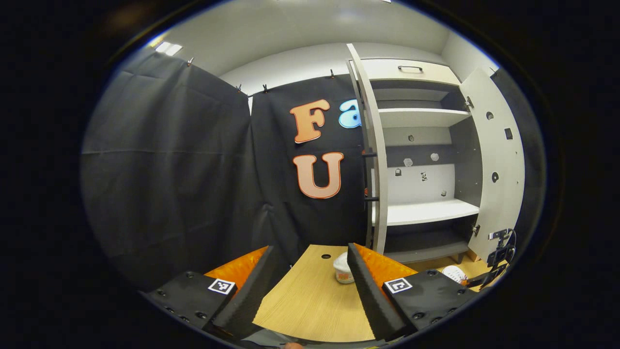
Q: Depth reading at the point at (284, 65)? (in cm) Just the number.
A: 154.2
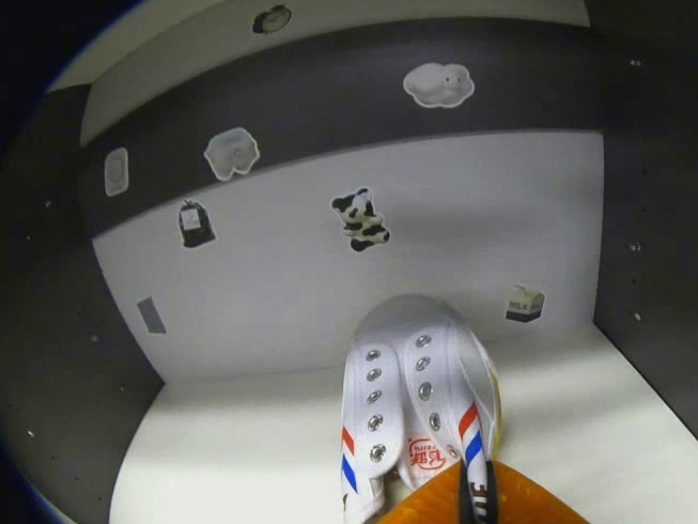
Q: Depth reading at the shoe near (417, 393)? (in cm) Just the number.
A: 15.9
